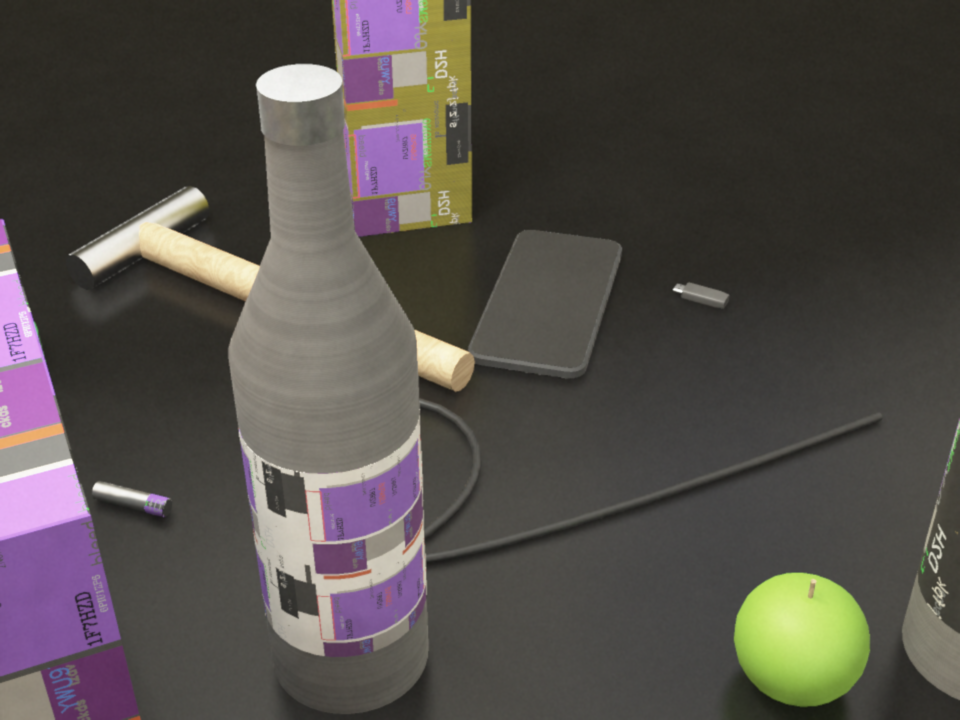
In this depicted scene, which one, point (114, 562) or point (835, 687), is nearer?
point (835, 687)

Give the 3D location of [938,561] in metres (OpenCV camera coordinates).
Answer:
(0.208, 0.092, 0.609)

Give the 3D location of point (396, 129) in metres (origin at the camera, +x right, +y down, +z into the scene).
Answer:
(-0.057, -0.157, 0.915)

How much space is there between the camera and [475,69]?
3.872 feet

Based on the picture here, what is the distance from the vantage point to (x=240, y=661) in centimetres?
65.0

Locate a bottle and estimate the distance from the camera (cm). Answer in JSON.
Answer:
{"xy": [329, 423], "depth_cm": 51.9}

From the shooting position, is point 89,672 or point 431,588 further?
point 431,588

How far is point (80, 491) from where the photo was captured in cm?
46.7

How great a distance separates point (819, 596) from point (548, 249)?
1.268 feet

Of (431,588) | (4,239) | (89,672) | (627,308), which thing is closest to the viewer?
(89,672)

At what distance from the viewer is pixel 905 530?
721mm

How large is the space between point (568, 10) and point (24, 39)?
50.8 cm

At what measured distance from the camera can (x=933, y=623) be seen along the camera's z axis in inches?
24.54

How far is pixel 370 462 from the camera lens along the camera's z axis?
53.8cm

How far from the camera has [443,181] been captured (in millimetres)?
948

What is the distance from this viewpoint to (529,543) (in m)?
0.71

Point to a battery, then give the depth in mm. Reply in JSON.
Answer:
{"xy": [132, 499], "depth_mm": 728}

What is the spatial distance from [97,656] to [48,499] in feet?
0.23

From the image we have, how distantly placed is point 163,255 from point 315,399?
434 mm
